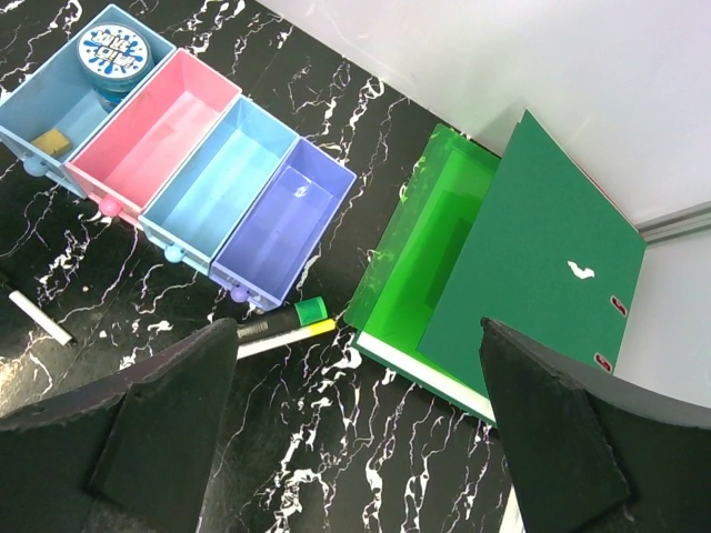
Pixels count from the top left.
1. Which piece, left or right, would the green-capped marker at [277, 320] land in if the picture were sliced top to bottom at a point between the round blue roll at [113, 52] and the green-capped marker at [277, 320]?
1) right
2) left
1
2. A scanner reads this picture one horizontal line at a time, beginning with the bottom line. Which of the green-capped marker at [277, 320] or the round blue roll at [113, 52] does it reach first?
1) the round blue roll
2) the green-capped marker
2
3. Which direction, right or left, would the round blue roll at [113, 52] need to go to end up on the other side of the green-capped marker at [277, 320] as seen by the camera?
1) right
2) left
1
